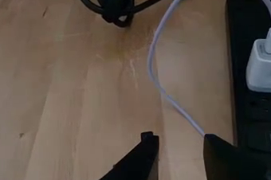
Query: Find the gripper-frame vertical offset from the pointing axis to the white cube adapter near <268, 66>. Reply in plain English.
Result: Relative to where the jaws point in the wrist view, the white cube adapter near <268, 66> is 0.4 cm up.
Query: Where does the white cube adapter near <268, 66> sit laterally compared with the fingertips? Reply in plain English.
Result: The left-right offset of the white cube adapter near <268, 66> with respect to the end effector is 9.3 cm right.
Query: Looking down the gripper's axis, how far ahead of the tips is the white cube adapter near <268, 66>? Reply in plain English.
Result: The axial distance from the jaws to the white cube adapter near <268, 66> is 13.5 cm.
